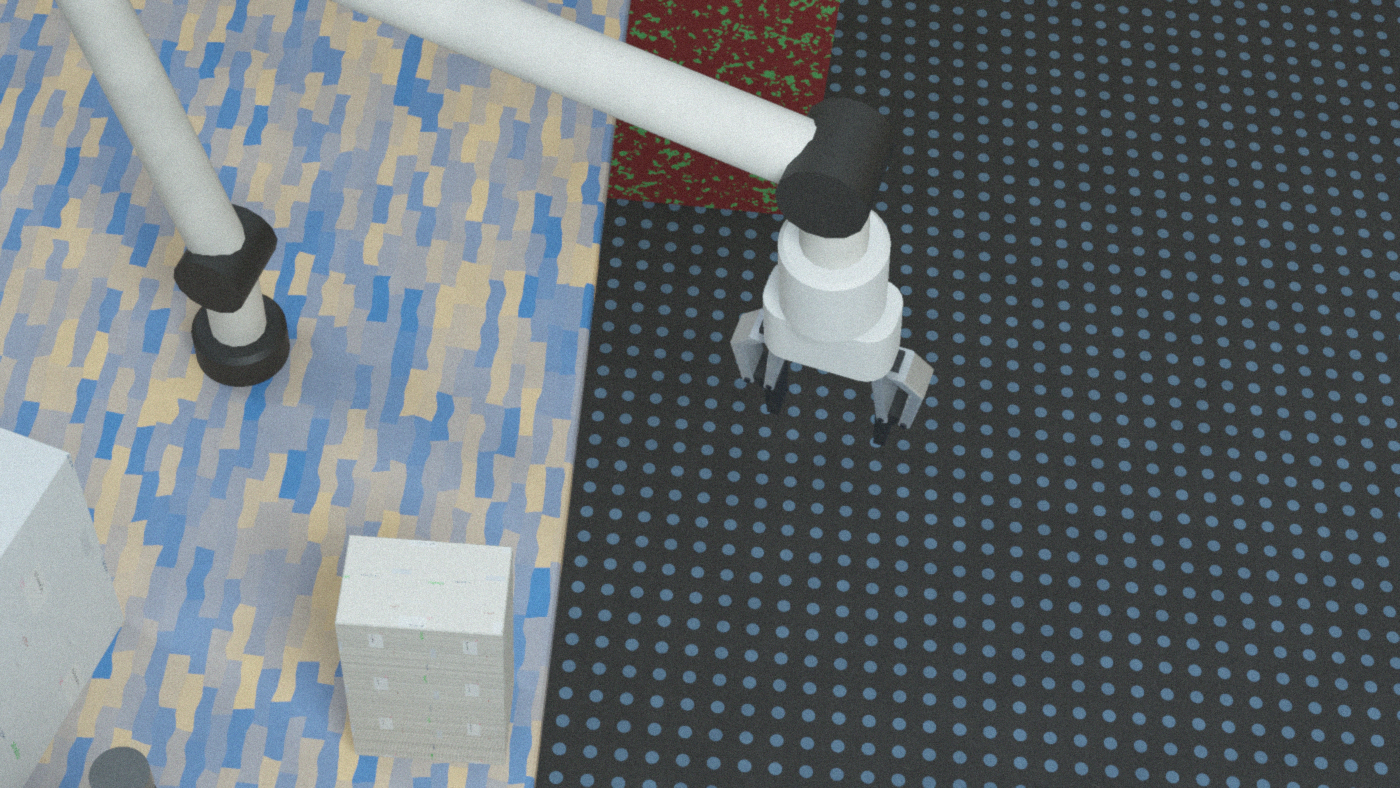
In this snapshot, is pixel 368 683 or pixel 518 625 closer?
pixel 368 683

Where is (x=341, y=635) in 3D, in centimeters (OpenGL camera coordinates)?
(-21.3, -14.4, -125.9)

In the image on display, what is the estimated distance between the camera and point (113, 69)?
131.8cm

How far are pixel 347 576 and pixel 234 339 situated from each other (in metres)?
0.327

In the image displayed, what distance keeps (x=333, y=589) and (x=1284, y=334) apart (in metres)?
1.399

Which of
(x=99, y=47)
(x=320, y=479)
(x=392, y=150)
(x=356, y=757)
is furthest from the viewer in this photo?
(x=392, y=150)

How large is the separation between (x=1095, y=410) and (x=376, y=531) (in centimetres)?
113.5

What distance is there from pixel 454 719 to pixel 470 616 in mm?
120

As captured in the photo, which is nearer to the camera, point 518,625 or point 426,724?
point 426,724

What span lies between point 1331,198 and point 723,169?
765mm

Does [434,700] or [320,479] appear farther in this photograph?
[320,479]

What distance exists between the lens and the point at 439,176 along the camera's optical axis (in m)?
1.682

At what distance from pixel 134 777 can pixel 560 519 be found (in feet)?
1.634

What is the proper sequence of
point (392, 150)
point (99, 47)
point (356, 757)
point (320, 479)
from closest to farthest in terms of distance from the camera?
1. point (99, 47)
2. point (356, 757)
3. point (320, 479)
4. point (392, 150)

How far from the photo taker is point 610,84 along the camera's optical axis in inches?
45.32

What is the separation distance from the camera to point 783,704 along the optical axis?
216.5 cm

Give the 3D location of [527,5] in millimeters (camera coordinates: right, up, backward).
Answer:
(-95, 214, -1167)

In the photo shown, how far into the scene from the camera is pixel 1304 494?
235.5 cm

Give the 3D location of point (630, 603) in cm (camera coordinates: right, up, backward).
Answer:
(-7.3, -22.0, -221.9)

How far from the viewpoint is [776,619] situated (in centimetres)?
222.0

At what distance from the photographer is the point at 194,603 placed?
145.3 centimetres

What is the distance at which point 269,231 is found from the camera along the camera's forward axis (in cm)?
148.1

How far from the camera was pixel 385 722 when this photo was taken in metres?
1.354
